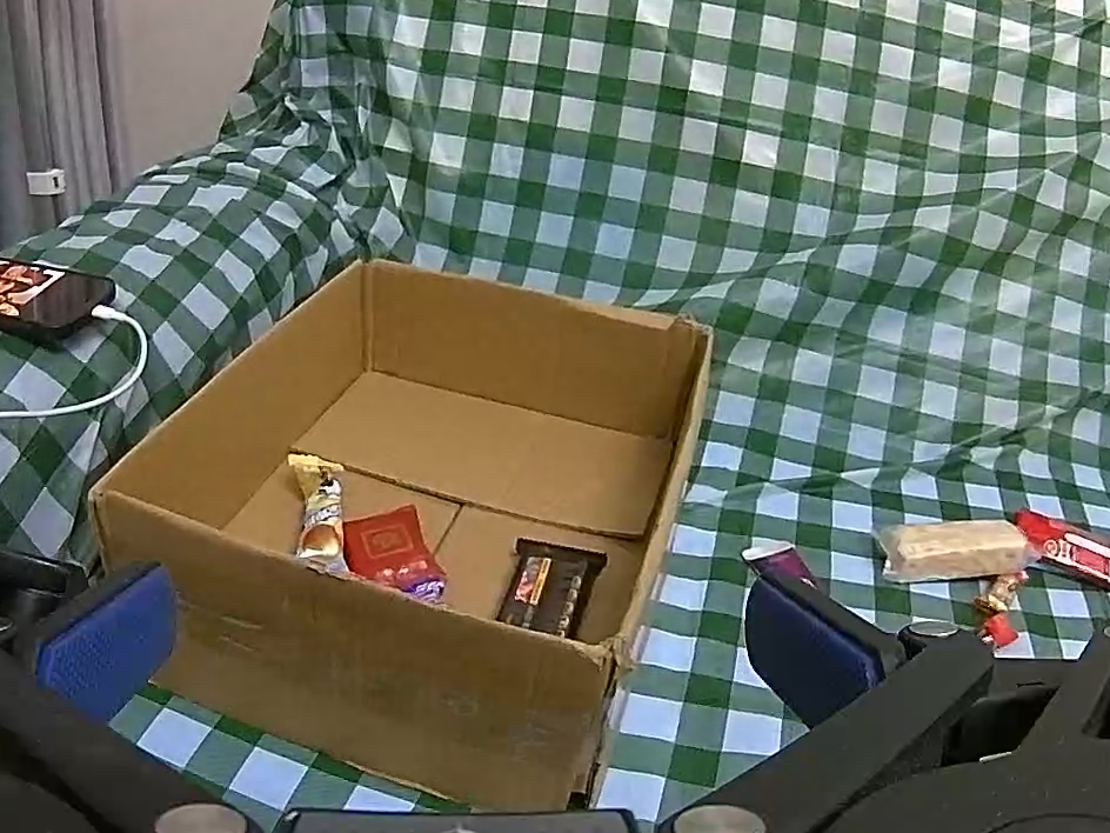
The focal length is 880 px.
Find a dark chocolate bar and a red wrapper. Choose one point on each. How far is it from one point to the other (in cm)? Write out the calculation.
Dark chocolate bar: at (554, 585), depth ≈ 49.7 cm
Red wrapper: at (1089, 558), depth ≈ 53.7 cm
Offset across the image ≈ 42.7 cm
Depth offset = 53.7 - 49.7 = 4.0 cm
Straight-line distance = sqrt(offset across the image^2 + depth offset^2) = sqrt(42.7^2 + 4.0^2) = 42.9 cm
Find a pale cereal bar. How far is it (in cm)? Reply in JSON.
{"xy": [954, 550], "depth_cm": 54.0}
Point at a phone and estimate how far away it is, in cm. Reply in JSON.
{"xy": [7, 291], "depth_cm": 52.7}
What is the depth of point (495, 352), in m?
0.683
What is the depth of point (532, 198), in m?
0.842
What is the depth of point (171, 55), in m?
1.127
